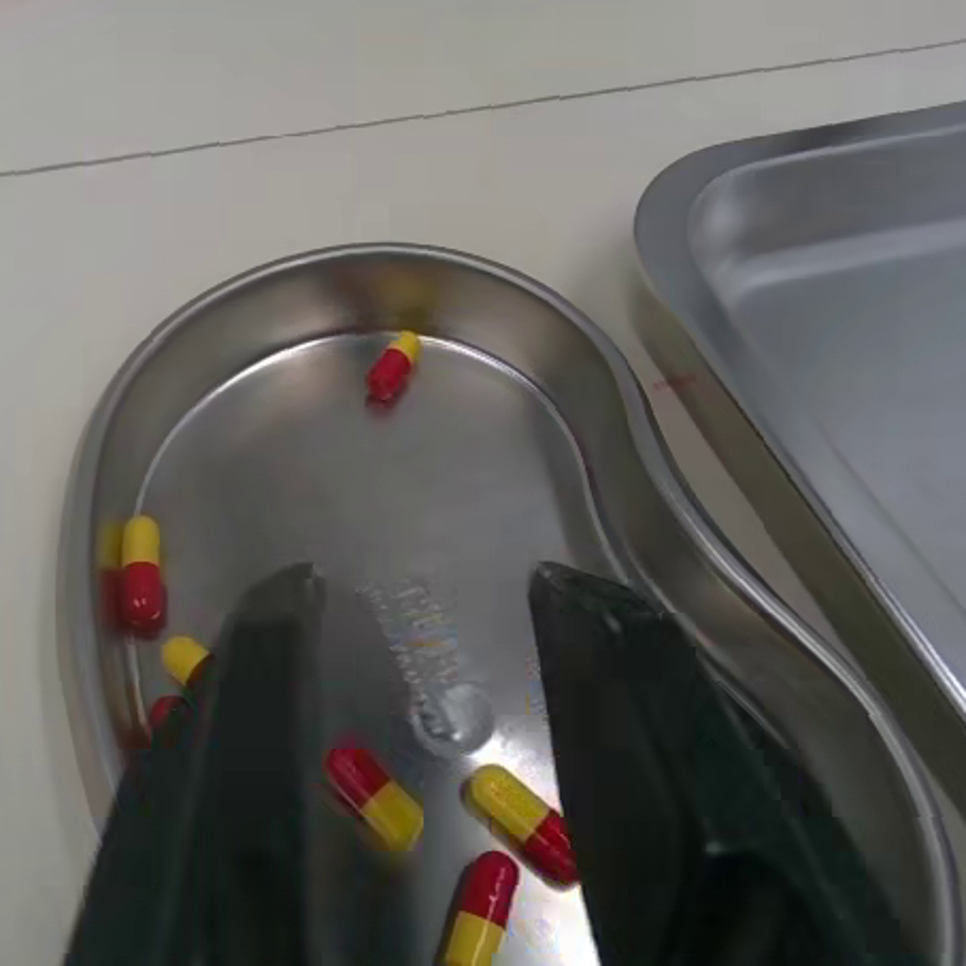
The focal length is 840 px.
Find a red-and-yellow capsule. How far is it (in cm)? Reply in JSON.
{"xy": [371, 792], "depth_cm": 13.8}
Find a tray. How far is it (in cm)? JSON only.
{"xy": [518, 456], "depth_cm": 17.6}
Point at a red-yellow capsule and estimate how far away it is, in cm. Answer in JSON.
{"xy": [386, 381], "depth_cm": 18.1}
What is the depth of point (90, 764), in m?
0.13
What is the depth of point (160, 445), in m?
0.17
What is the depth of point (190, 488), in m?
0.17
